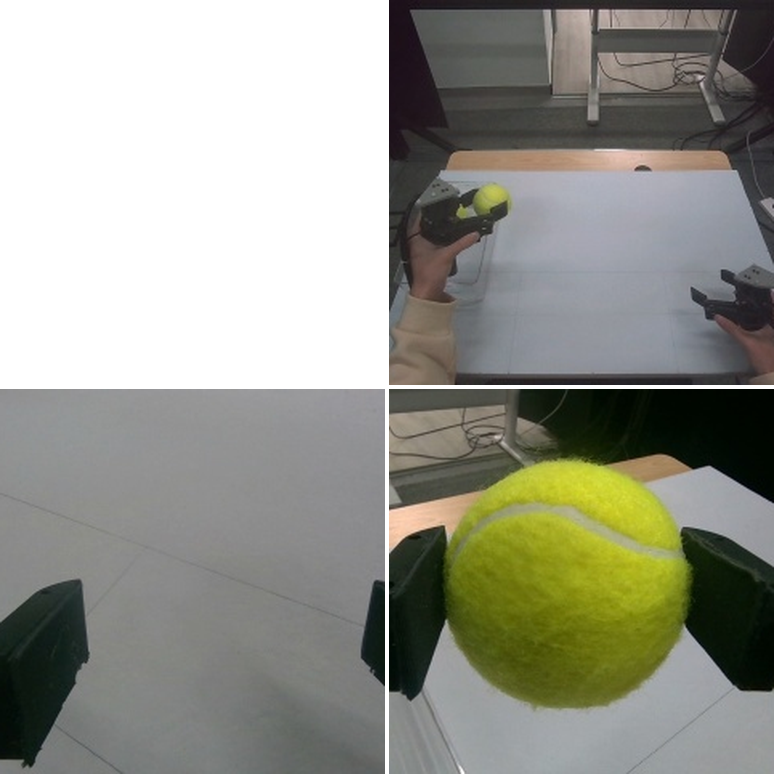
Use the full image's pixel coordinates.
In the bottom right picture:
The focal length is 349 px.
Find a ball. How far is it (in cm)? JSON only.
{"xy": [567, 582], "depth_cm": 8.0}
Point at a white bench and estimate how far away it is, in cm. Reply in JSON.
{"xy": [713, 516], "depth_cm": 52.0}
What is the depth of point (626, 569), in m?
0.082
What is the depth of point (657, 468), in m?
0.662
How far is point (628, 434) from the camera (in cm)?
161.0
